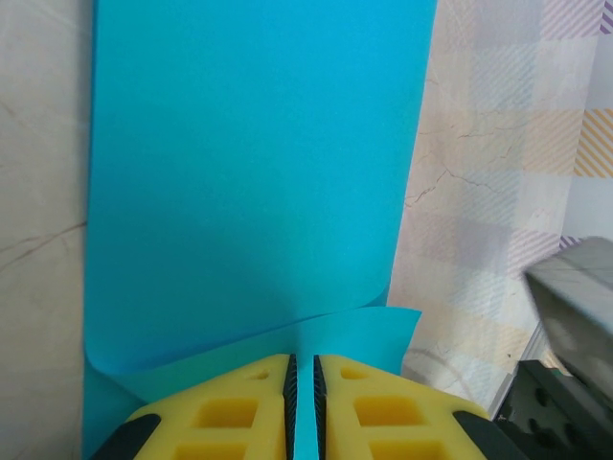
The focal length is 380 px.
Q1. Which is the more distant of pixel <387, 14> and pixel <81, 376>?
A1. pixel <387, 14>

Q2. what depth is pixel <281, 229> at
A rough figure will do. Say it as you would aloud.
A2. eighty-six millimetres

Q3. Which is at a greater distance from the camera, pixel <426, 435> or pixel <464, 379>?
A3. pixel <464, 379>

Q4. Depth check: is pixel <42, 331> in front of pixel <302, 261> from the camera's point of view? (yes/no)
A4. yes

